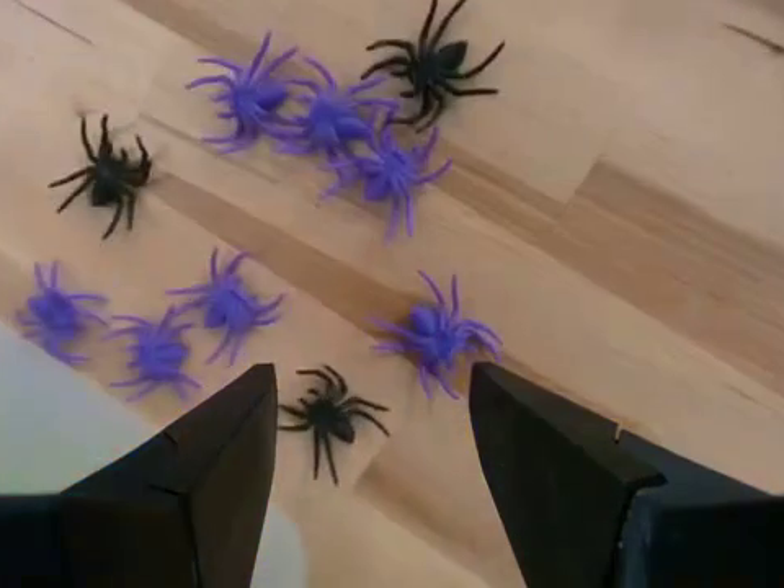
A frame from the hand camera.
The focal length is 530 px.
Q: If the image is rotated 180 degrees, which side of the black spider at x=327, y=410 does the purple spider trinket at x=54, y=319 end up on: left or right?
A: right
Q: Trimming the picture from its right side, which would disappear sooner: the purple spider trinket at x=54, y=319 or the black spider at x=327, y=410?
A: the black spider
